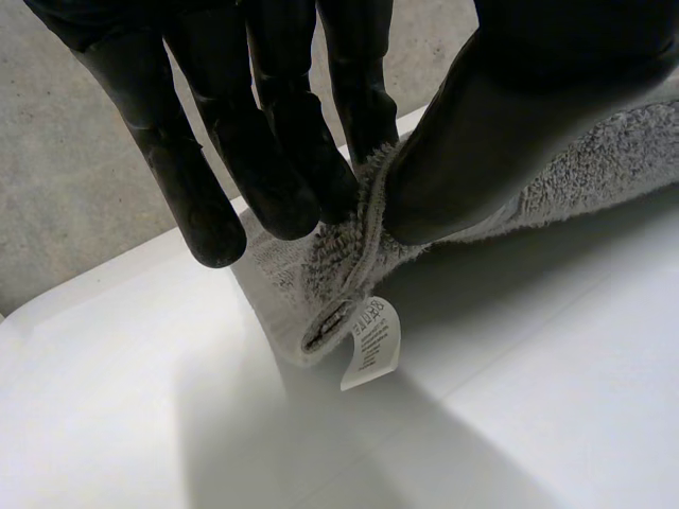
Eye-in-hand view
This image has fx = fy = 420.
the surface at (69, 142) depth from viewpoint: 0.537 m.
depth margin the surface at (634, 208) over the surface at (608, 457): 0.102 m.
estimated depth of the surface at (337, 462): 0.151 m.
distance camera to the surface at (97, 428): 0.229 m.
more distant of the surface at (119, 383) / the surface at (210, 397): The surface at (119, 383).
